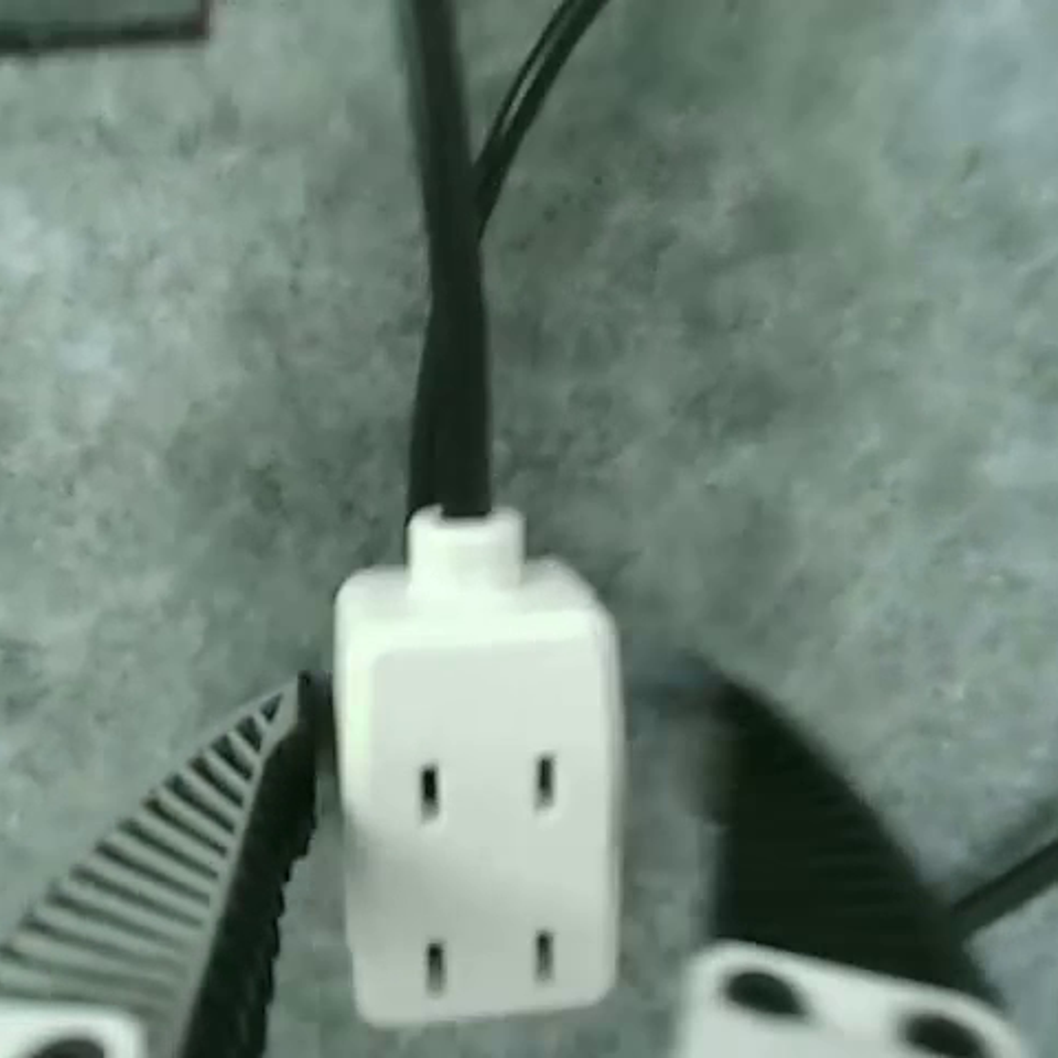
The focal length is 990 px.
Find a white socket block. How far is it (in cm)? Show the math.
Position in the image: (477, 688)
Opposite edges: (471, 523), (493, 1014)
Apparent span = sqrt((493 - 471)^2 + (1014 - 523)^2) = 491 px
Actual span: about 5.3 cm
Distance from the camera = focal length * actual span / apparent span = 990 * 5.3 / 491 = 10.7 cm
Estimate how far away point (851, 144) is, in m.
0.110
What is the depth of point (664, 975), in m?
0.134
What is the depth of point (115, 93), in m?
0.101
